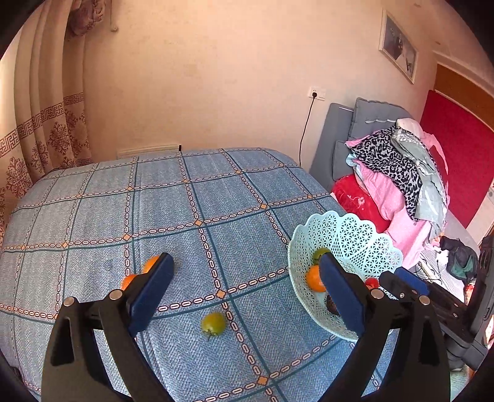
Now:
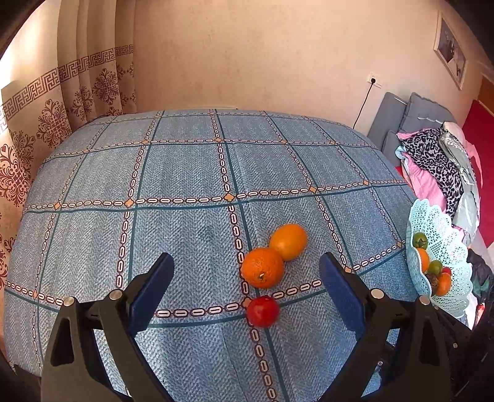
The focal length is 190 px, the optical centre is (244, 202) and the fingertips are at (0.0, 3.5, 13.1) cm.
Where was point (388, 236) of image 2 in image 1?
[283, 256]
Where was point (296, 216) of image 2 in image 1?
[176, 248]
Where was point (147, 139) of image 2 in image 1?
[80, 193]
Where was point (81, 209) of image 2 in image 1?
[37, 250]
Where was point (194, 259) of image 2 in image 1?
[99, 283]
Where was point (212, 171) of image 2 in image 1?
[119, 217]
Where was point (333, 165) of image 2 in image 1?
[229, 195]
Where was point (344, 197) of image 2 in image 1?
[232, 225]
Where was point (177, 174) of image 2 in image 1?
[95, 222]
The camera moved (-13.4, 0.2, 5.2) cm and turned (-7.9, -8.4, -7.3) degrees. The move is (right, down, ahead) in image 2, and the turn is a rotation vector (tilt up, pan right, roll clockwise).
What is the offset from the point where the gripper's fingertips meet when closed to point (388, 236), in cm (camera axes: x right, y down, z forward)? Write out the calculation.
Same point in image 1: (283, 256)
Lens distortion: too large to triangulate
Estimated depth ≈ 23.4 cm
Right of the camera ≈ 22.7 cm
Down from the camera ≈ 5.2 cm
From the fingertips = (right, down, depth) - fingertips = (22.7, 5.2, 23.4) - (0.0, 3.5, 13.1) = (22.7, 1.7, 10.3) cm
Between the fingers? no
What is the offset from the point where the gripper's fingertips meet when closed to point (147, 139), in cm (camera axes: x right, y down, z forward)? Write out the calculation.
Same point in image 1: (80, 193)
Lens distortion: too large to triangulate
Estimated depth ≈ 28.2 cm
Right of the camera ≈ -16.6 cm
Down from the camera ≈ -10.7 cm
From the fingertips = (right, down, depth) - fingertips = (-16.6, -10.7, 28.2) - (0.0, 3.5, 13.1) = (-16.6, -14.2, 15.1) cm
Between the fingers? no
